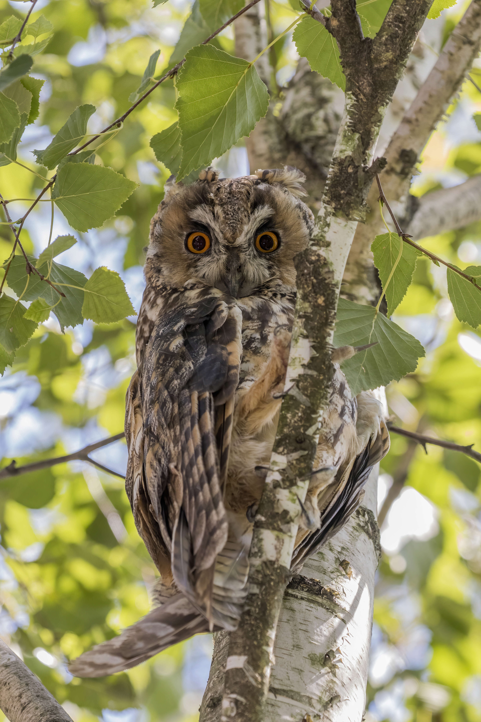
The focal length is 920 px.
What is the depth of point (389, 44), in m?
0.516
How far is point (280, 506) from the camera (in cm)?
48.0
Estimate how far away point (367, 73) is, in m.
0.515
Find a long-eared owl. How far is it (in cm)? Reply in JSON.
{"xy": [222, 405], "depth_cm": 57.2}
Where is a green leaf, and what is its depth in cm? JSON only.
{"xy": [216, 104], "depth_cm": 56.7}
